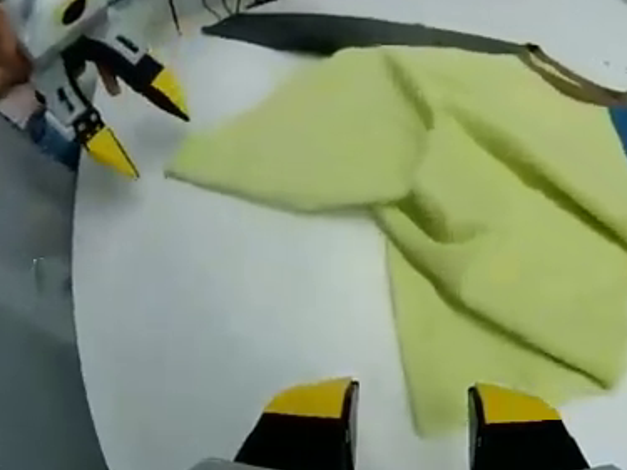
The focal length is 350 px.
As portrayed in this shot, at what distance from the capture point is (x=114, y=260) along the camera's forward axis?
220mm

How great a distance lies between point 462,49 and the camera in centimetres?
30.7

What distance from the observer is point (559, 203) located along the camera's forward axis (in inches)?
6.92

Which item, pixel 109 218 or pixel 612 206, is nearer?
pixel 612 206

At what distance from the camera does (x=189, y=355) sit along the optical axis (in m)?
0.169

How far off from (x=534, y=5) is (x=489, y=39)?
258 millimetres

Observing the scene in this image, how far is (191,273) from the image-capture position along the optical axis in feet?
0.656

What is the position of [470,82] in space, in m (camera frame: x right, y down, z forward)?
(0.129, -0.132, 0.261)

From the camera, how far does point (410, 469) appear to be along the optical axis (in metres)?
0.119

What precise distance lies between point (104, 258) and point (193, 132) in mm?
131

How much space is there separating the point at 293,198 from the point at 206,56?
0.312 meters

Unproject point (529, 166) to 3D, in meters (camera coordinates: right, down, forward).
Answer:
(0.133, -0.043, 0.188)

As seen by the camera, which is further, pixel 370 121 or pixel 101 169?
pixel 101 169

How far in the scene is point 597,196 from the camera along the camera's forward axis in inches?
6.41

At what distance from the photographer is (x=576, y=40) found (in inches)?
12.85

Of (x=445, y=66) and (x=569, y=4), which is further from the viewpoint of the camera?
(x=569, y=4)

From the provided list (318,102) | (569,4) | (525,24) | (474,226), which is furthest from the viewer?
(569,4)

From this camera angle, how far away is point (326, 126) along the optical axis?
0.256m

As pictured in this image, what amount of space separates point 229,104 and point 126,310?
0.669 ft

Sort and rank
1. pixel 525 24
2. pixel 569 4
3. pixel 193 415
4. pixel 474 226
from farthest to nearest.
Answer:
1. pixel 569 4
2. pixel 525 24
3. pixel 474 226
4. pixel 193 415

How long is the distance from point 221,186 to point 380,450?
0.613 ft

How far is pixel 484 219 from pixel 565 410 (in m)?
0.111

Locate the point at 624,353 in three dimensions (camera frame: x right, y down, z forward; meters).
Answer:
(0.149, 0.063, 0.118)
